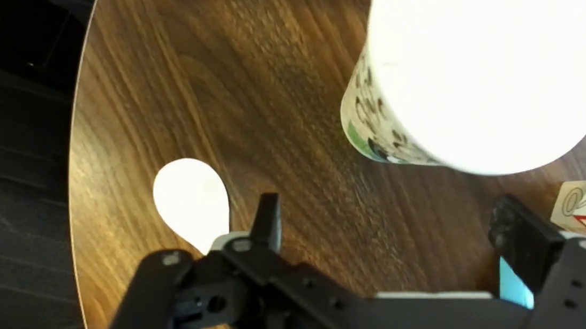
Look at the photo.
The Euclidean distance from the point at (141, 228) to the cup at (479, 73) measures 18.9 centimetres.
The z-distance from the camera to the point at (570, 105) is 13.0 centimetres.
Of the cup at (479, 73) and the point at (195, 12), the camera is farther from the point at (195, 12).
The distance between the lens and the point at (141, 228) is 22.5 centimetres.
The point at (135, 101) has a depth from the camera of 23.1 centimetres.
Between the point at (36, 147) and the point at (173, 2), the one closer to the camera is the point at (173, 2).
